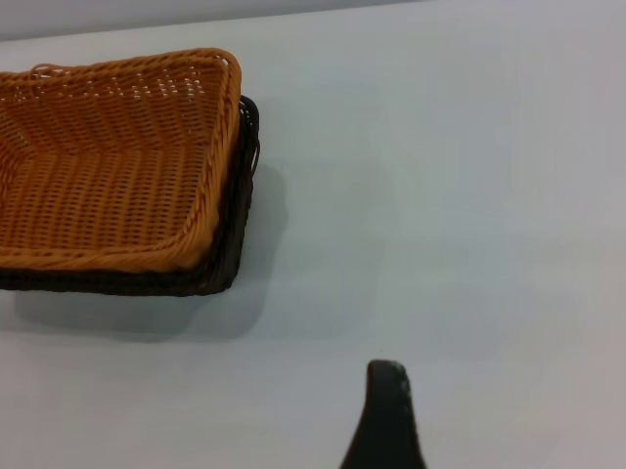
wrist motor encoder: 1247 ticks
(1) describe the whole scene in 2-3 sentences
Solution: A light, plain tabletop fills most of the view, with its far edge near the top. At the left, an empty orange-brown basket sits inside a black one, partly cut off by the frame. A blurry dark piece, likely the gripper's finger, pokes in from the bottom.
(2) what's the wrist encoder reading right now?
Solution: The wrist motor encoder reads 1247 ticks.
(3) So how far away from us is the baskets at pixel [117, 176] in this picture? A rough figure will do.
Solution: 59 centimetres
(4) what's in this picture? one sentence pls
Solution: A brown woven basket stacked in a black one sits at the left of a pale, otherwise mostly empty table, with a dark gripper part at the bottom edge.
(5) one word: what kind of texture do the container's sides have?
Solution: Woven
(6) How far is it from the baskets at pixel [117, 176] over to the point at [617, 273]? A rough figure will do.
Solution: 47 centimetres
